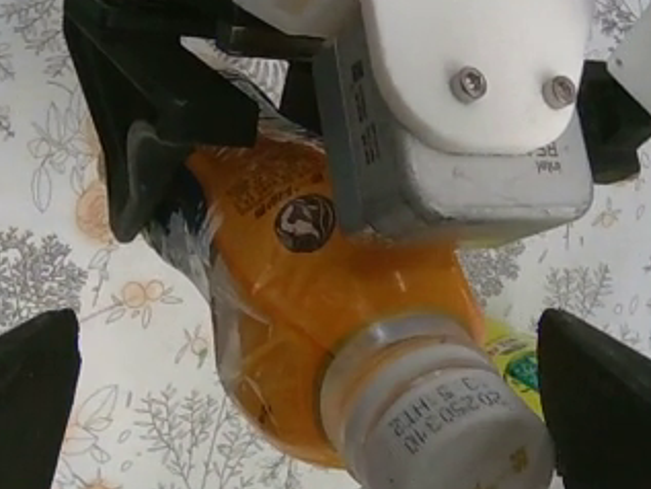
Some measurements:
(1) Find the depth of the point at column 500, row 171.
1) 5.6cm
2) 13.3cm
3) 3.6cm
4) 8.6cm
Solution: 2)
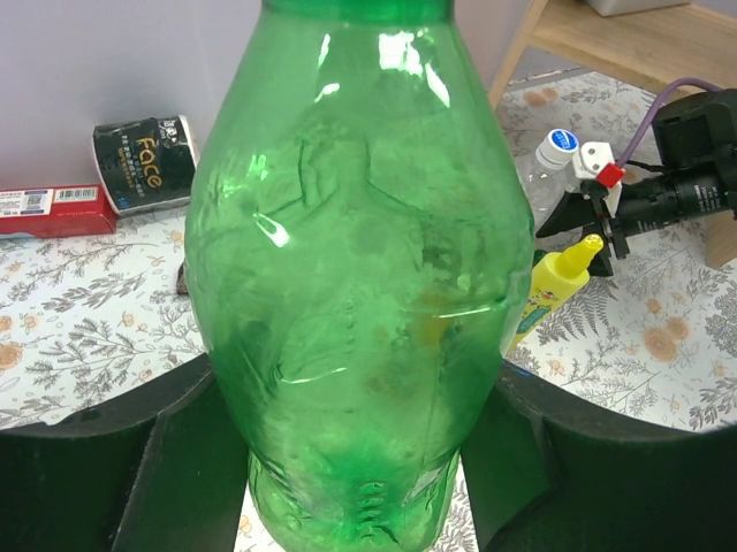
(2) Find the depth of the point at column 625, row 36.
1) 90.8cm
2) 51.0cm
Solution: 2)
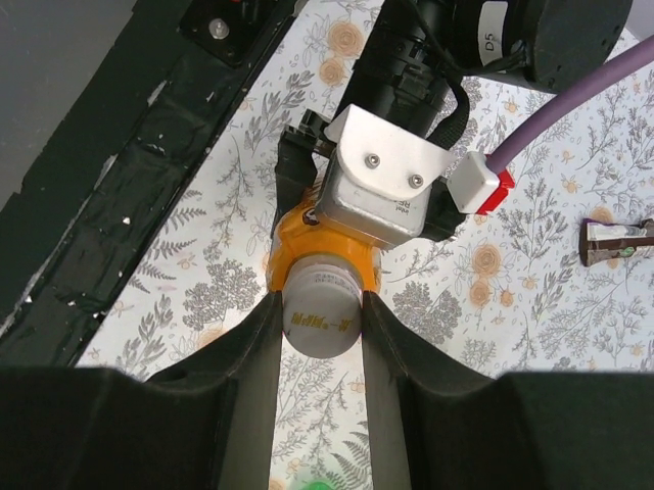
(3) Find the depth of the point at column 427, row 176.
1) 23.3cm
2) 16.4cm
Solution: 2)
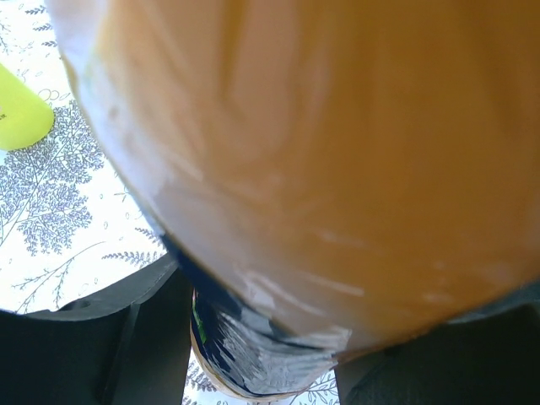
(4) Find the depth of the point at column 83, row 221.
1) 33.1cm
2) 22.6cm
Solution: 2)
